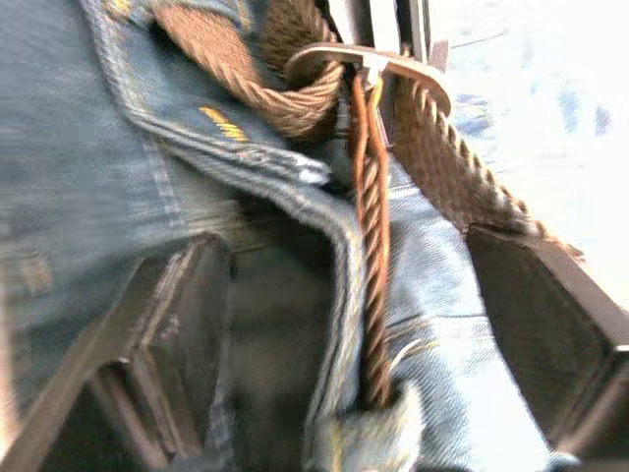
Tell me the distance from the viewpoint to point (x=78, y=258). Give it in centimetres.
about 9.3 centimetres
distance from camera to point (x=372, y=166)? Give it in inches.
about 3.7 inches
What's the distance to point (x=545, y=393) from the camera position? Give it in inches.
about 2.7 inches
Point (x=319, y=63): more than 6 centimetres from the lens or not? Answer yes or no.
yes
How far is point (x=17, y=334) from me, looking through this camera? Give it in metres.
about 0.085 metres
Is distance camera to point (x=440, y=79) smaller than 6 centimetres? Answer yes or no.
no
